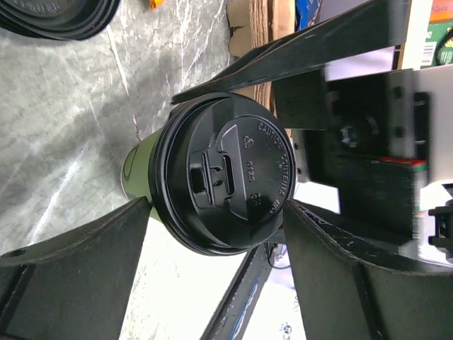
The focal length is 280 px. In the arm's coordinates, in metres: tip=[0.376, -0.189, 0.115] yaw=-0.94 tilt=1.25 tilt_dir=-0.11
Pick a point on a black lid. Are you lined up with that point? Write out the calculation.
Black lid: at (222, 173)
Where the gripper would land if lowered straight down: (87, 188)
Offset right in the image ≈ -0.006 m (measured in the arm's xy plane; from this camera angle, the point appears right of the landing spot)
Offset up in the image ≈ 0.017 m
Image right, in the arm's axes = (cos(yaw), sin(yaw)) = (cos(-0.94), sin(-0.94)) = (0.590, -0.808)
Image up, in the arm's axes = (-sin(yaw), cos(yaw)) = (0.808, 0.590)
Move = offset right × image right + offset up × image up = -0.006 × (0.590, -0.808) + 0.017 × (0.808, 0.590) = (0.010, 0.015) m
Goal = tip + move = (0.376, -0.189) + (0.010, 0.015) = (0.386, -0.174) m
Length of the move = √(0.010² + 0.015²) = 0.018 m
Lined up (within 0.02 m)? 0.018 < 0.02, so yes
